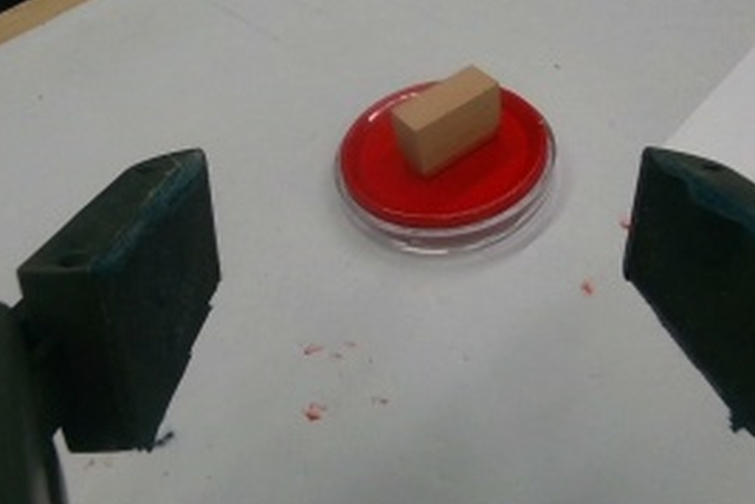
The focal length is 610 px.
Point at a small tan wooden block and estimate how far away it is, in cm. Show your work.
Position in the image: (446, 119)
Opposite edges: (400, 148), (497, 93)
Size in the image = √((497 - 400)² + (148 - 93)²) = 112 px
True size ≈ 3.8 cm
Depth = focal length × true size / size in the image = 610 × 3.8 / 112 = 20.7 cm
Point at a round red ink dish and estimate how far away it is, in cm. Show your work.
Position in the image: (446, 212)
Opposite edges: (336, 167), (553, 167)
Size in the image = 553 - 336 = 217 px
True size ≈ 7.7 cm
Depth = focal length × true size / size in the image = 610 × 7.7 / 217 = 21.6 cm
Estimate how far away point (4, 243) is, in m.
0.25
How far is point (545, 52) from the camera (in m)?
0.27
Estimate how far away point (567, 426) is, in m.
0.16
